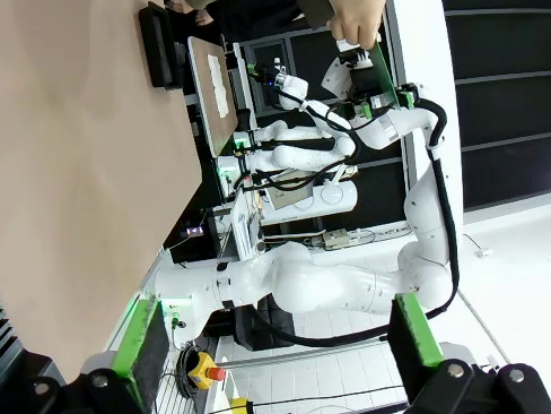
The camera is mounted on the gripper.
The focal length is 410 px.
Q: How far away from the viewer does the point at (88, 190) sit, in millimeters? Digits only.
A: 463
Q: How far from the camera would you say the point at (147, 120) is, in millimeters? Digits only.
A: 715
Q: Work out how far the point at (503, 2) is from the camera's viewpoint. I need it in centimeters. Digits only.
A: 410.5
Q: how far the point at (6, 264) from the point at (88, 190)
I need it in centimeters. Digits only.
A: 18.5
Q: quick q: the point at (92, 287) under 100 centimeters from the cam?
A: yes
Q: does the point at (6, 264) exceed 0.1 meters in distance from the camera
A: yes
